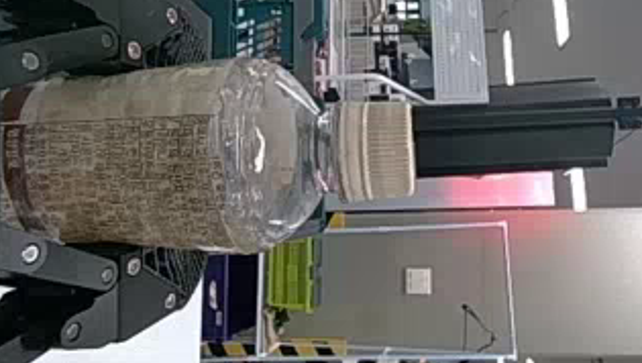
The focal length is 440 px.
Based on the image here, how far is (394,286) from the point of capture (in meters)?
2.240

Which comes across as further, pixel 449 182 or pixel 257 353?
pixel 449 182

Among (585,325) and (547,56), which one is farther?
(547,56)

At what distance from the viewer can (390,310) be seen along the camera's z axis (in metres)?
2.227

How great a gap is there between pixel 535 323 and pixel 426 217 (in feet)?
2.362

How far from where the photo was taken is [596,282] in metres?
2.017

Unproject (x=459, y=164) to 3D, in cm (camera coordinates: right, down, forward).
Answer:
(51.4, -6.4, 159.3)

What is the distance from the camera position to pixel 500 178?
225.0 cm

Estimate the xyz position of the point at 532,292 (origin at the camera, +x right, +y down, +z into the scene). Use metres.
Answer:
(1.031, 0.542, 2.080)

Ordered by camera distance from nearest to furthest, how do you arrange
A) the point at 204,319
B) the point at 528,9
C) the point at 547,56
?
the point at 204,319
the point at 547,56
the point at 528,9

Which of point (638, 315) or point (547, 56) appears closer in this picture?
point (638, 315)

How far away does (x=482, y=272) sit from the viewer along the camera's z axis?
7.073 feet

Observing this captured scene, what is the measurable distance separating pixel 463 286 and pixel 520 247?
0.342m

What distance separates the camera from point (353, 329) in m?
2.262

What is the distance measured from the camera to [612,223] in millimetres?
2031

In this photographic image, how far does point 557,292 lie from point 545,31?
3619 millimetres

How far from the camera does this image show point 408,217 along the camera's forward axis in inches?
90.33

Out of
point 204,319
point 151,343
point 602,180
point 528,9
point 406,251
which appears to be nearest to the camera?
point 151,343

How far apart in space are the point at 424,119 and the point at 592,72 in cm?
278.8

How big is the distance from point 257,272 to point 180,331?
4.916 feet

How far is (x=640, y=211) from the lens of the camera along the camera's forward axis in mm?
2010

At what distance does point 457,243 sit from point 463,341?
46.9 centimetres

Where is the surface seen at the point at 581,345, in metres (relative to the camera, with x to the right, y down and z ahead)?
(1.231, 0.778, 2.002)
